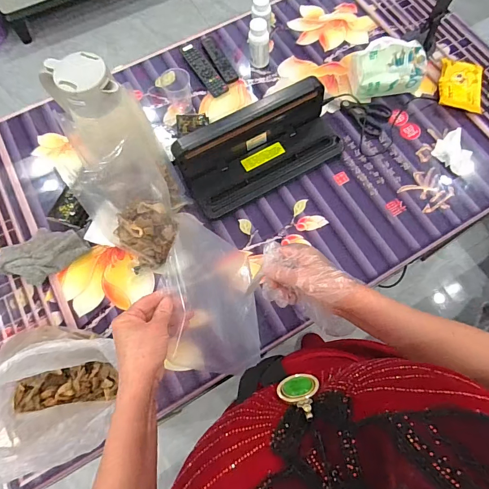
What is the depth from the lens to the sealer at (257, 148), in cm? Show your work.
Edges: (177, 169), (324, 99)
Actual size across the line of sight ≈ 35.6 cm
Size in the image = √((324 − 177)² + (169 − 99)²) = 163 px
Focal length ≈ 350 px
Distance = focal length × actual size ÷ size in the image = 350 × 35.6 ÷ 163 = 76.4 cm
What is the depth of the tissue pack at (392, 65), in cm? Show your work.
Edges: (348, 68), (426, 68)
Actual size across the line of sight ≈ 18.3 cm
Size in the image = 426 − 348 = 78 px
Distance = focal length × actual size ÷ size in the image = 350 × 18.3 ÷ 78 = 82.1 cm
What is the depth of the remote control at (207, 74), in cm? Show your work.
Edges: (186, 45), (221, 94)
Actual size across the line of sight ≈ 15.5 cm
Size in the image = √((221 − 186)² + (94 − 45)²) = 60 px
Distance = focal length × actual size ÷ size in the image = 350 × 15.5 ÷ 60 = 90.4 cm
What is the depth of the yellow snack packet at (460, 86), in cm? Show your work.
Edges: (460, 61), (460, 109)
Actual size across the line of sight ≈ 11.9 cm
Size in the image = 109 − 61 = 48 px
Distance = focal length × actual size ÷ size in the image = 350 × 11.9 ÷ 48 = 86.8 cm
